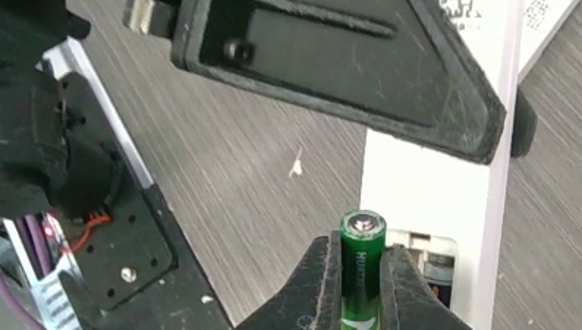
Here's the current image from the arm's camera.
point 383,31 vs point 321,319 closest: Point 321,319
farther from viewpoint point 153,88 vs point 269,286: Point 153,88
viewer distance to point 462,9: 6.1 inches
